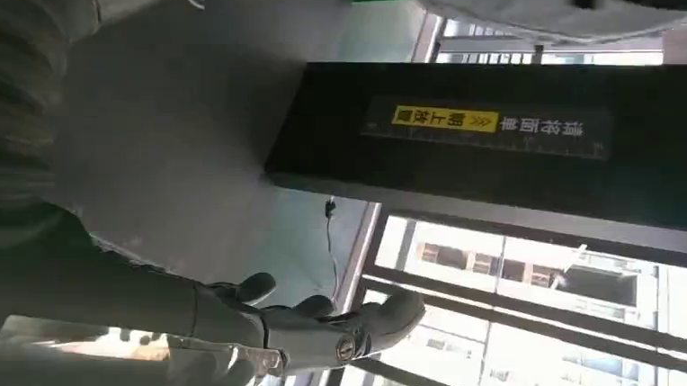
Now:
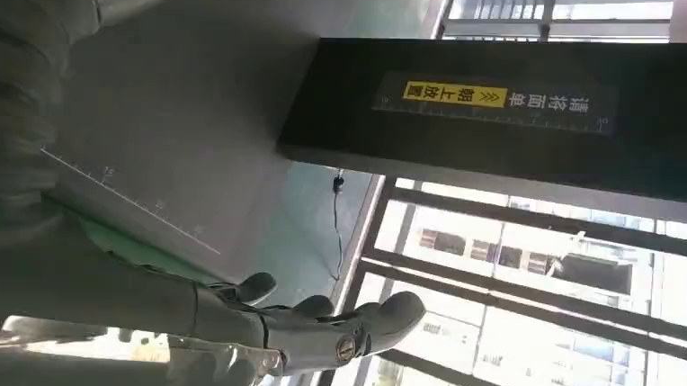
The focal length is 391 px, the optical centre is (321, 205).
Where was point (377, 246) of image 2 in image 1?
[377, 262]
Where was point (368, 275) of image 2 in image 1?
[369, 292]
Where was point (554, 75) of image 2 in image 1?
[546, 98]
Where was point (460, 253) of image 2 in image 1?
[463, 267]
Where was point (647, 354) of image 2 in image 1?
[657, 367]
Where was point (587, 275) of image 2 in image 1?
[591, 288]
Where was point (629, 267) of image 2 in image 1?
[633, 278]
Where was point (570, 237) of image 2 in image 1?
[572, 251]
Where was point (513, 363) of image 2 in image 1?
[520, 379]
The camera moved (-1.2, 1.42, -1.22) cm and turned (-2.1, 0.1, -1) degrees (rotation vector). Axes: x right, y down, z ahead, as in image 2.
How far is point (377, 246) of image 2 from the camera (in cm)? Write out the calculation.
In image 1: (377, 262)
Lens distortion: small
Corrected for the turn = (377, 262) rotated by (2.1, -0.1, 1) degrees = (375, 248)
Shift in x = 375 − 377 = -2 px, too small to triangulate
Depth by eye ≈ 310.8 cm
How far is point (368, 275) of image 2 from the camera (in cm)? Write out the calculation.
In image 1: (369, 292)
Lens distortion: small
Corrected for the turn = (369, 292) rotated by (2.1, -0.1, 1) degrees = (367, 278)
Shift in y = 278 − 275 = 3 px, too small to triangulate
Depth by eye ≈ 307.1 cm
